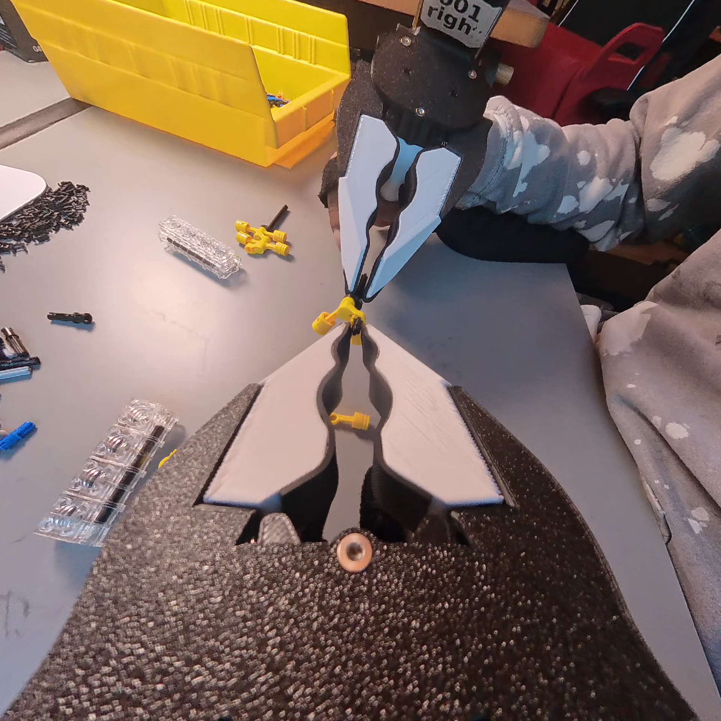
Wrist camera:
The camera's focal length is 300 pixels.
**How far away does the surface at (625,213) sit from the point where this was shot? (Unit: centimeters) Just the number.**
32.1

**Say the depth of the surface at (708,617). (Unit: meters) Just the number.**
0.158

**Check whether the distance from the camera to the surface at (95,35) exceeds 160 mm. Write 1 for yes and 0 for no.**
1

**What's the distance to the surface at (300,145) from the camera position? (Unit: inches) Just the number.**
14.8

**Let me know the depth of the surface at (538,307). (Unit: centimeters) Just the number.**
28.7

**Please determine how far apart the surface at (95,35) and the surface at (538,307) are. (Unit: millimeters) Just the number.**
501

